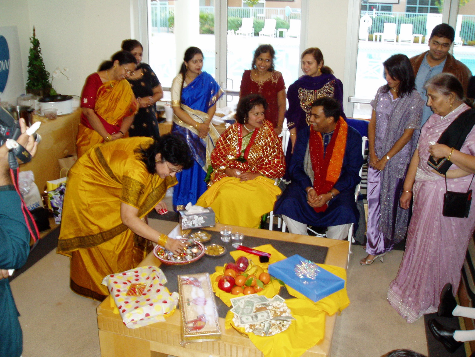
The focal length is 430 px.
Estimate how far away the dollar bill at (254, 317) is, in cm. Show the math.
Edge pixels: (239, 321), (270, 314)
Physical span ≈ 12.8 cm
Apparent span = √((270 − 239)² + (321 − 314)²) = 32 px
Distance from the camera = focal length × physical span ÷ apparent span = 430 × 12.8 ÷ 32 = 172.0 cm
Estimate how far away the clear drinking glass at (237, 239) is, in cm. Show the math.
Edge pixels: (236, 231), (236, 248)
Physical span ≈ 9.2 cm
Apparent span = 248 − 231 = 17 px
Distance from the camera = focal length × physical span ÷ apparent span = 430 × 9.2 ÷ 17 = 232.7 cm
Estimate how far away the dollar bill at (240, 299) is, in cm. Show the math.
Edge pixels: (230, 302), (257, 296)
Physical span ≈ 11.8 cm
Apparent span = √((257 − 230)² + (302 − 296)²) = 28 px
Distance from the camera = focal length × physical span ÷ apparent span = 430 × 11.8 ÷ 28 = 181.2 cm
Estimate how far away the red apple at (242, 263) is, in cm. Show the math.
Edge pixels: (242, 256), (242, 271)
Physical span ≈ 7.5 cm
Apparent span = 271 − 256 = 15 px
Distance from the camera = focal length × physical span ÷ apparent span = 430 × 7.5 ÷ 15 = 215.0 cm
